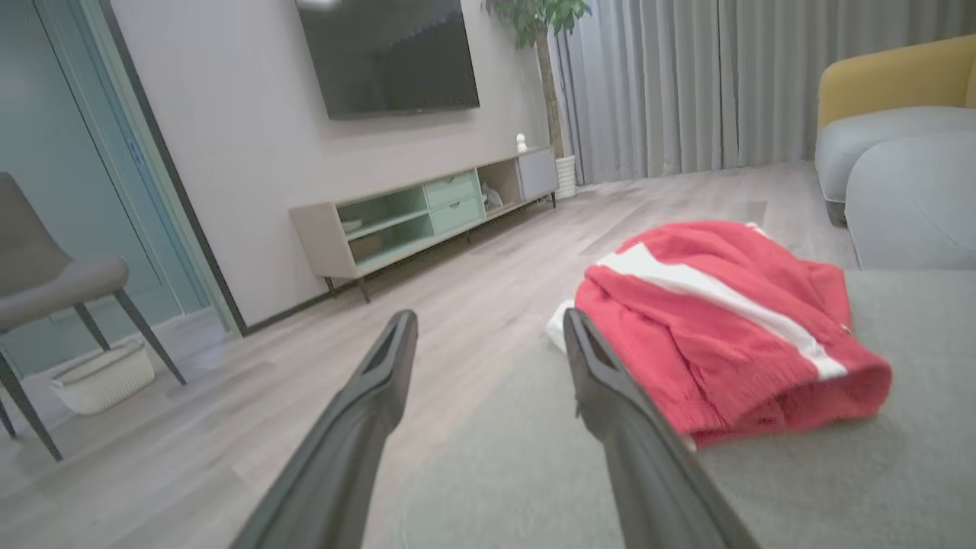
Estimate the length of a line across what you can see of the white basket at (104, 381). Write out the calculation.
True size ≈ 20.3 cm
Opposite edges: (95, 355), (113, 405)
Apparent size = √((113 - 95)² + (405 - 355)²) = 53 px
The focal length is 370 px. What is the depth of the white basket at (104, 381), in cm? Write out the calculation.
Depth = focal length · true size / apparent size = 370 · 20.3 / 53 = 141.7 cm
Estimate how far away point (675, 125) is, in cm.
328.0
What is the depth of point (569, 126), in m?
3.84
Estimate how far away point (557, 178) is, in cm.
305.2
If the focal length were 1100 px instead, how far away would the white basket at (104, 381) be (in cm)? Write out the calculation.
Depth = focal length · true size / apparent size = 1100 · 20.3 / 53 = 421.3 cm
